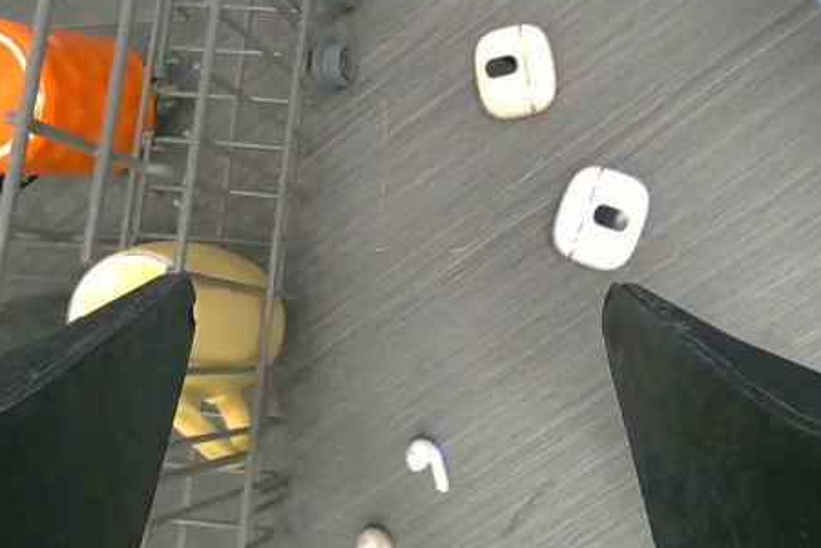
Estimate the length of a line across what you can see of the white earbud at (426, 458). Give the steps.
Actual size ≈ 2.8 cm
Endpoints: (408, 445), (448, 475)
Size in pixels = √((448 - 408)² + (475 - 445)²) = 50 px
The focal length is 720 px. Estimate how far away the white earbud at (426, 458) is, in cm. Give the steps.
Depth = focal length × actual size / size in pixels = 720 × 2.8 / 50 = 40.3 cm
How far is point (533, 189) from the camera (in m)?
0.41
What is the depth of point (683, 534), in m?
0.11
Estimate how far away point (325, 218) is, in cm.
44.4
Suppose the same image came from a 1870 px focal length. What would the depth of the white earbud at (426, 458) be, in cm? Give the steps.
Depth = focal length × actual size / size in pixels = 1870 × 2.8 / 50 = 104.7 cm
